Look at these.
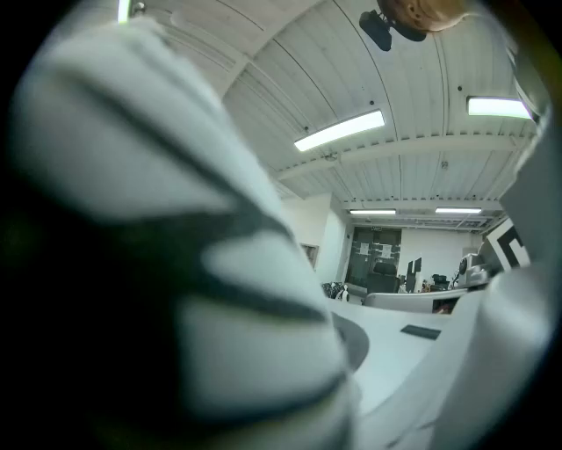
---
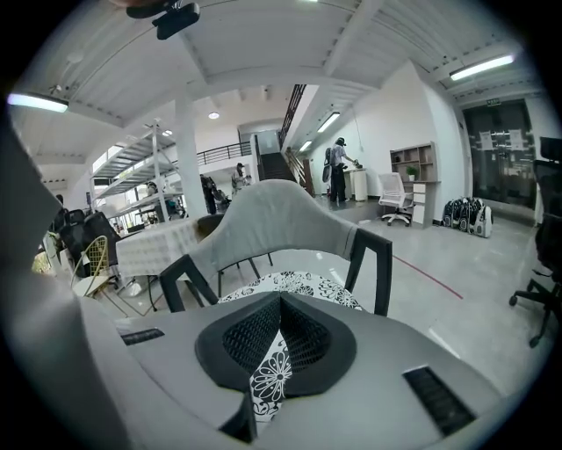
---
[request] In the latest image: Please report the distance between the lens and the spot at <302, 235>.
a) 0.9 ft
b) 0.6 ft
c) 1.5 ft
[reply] c) 1.5 ft
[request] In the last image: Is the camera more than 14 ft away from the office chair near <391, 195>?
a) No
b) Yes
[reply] a) No
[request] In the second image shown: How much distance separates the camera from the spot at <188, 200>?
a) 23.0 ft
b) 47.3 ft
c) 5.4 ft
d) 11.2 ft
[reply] c) 5.4 ft
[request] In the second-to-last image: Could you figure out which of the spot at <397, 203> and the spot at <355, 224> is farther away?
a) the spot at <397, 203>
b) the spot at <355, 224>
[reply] b) the spot at <355, 224>
